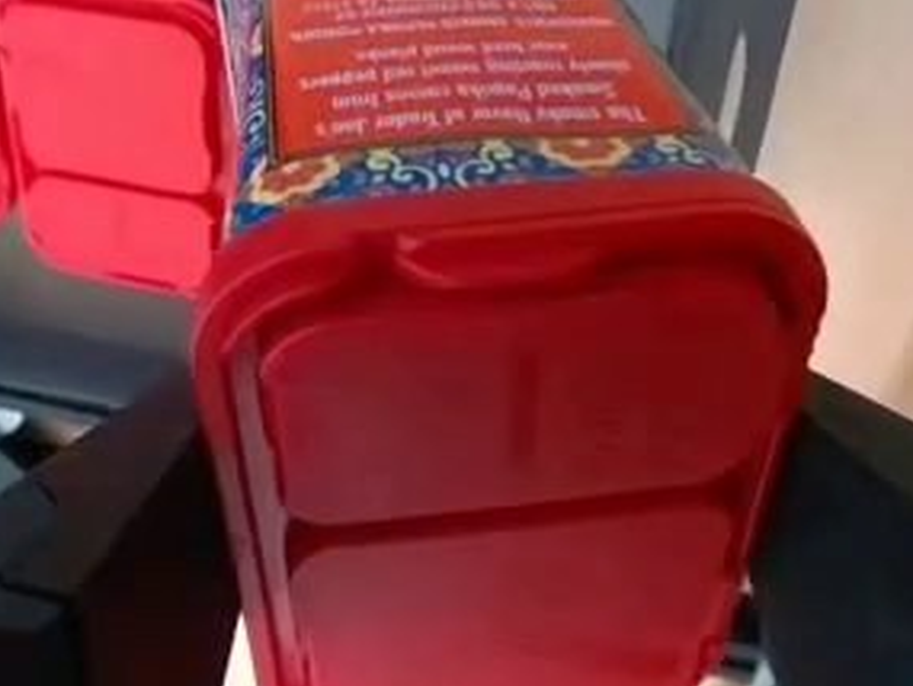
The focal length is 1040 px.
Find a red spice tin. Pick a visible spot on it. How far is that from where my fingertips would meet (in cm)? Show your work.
Where the fingertips would meet: at (495, 404), depth: about 11.0 cm
Red spice tin: at (514, 290), depth: about 7.1 cm
Ahead = object depth - fingertip depth = 7.1 - 11.0 = -3.9 cm
Right of the fingertips: about -0.2 cm
Down from the fingertips: about -1.4 cm
Straight-line distance = sqrt(ahead^2 + right^2 + down^2) = sqrt((-3.9)^2 + (-0.2)^2 + (-1.4)^2) = 4.1 cm
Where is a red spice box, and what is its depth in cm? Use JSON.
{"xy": [104, 14], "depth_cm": 17.0}
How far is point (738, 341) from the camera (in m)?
0.07
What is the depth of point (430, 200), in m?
0.07
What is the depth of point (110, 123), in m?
0.18
